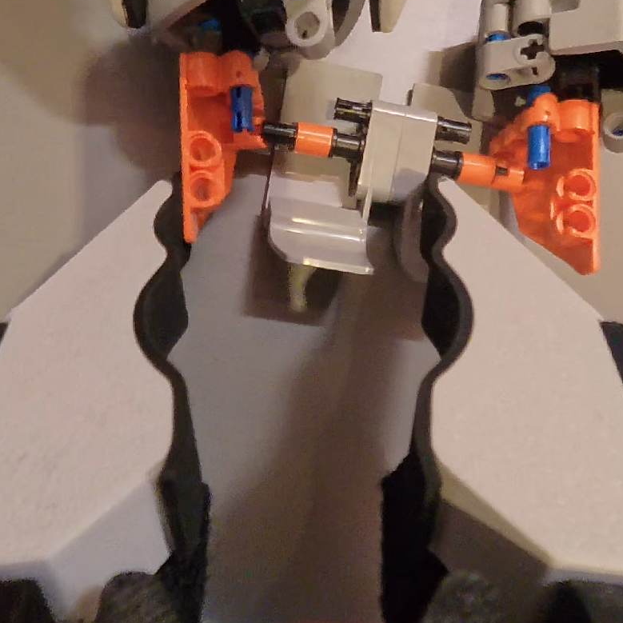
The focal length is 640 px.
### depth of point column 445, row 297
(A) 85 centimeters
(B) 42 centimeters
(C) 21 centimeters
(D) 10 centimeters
D

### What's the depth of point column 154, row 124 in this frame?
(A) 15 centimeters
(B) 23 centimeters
A

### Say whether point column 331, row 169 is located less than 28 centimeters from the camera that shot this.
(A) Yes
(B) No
A

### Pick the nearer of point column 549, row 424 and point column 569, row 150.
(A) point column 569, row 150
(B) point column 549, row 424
B

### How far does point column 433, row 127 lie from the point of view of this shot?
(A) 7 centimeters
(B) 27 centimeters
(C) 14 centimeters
C

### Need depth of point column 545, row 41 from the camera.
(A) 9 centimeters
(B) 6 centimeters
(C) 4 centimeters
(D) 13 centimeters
D

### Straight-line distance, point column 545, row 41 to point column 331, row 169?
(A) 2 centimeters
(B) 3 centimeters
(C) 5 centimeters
C

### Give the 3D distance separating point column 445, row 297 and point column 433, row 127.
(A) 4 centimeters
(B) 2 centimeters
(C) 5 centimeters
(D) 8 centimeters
C

